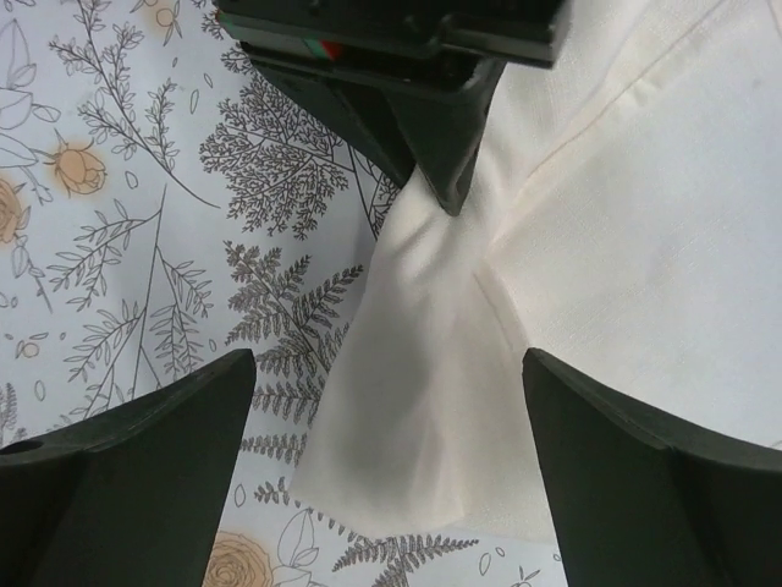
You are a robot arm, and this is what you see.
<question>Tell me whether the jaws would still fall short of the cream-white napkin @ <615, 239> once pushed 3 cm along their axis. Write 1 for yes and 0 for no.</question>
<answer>1</answer>
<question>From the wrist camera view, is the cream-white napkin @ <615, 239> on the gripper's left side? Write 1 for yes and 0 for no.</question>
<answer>0</answer>
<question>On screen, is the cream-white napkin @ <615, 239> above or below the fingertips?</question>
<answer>above</answer>
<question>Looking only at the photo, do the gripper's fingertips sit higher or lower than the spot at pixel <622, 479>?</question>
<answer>higher</answer>
